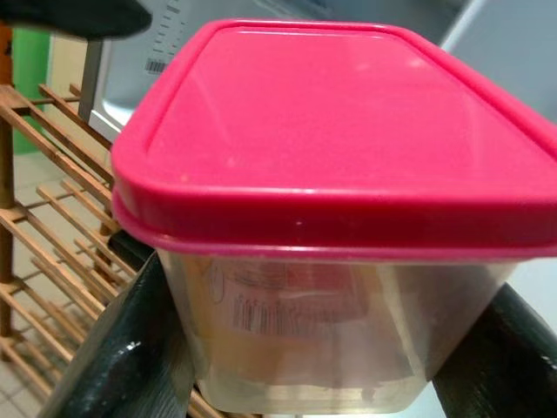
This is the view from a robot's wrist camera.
Could you figure out which of the spot at (287, 370) and the spot at (37, 244) is farther away? Answer: spot at (37, 244)
what depth is the spot at (135, 117) at
In millimetres, please. Leave out the unit. Answer: 57
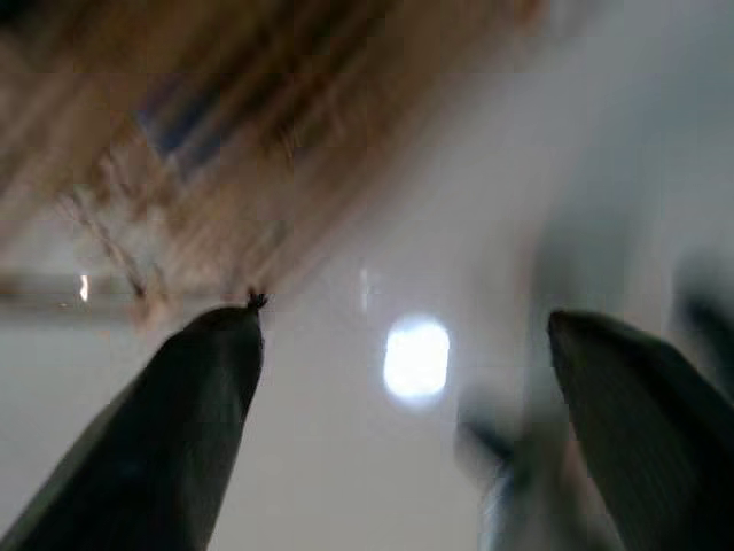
what depth is the spot at (484, 272) at
In millimetres, please. Leave out the unit. Answer: 838
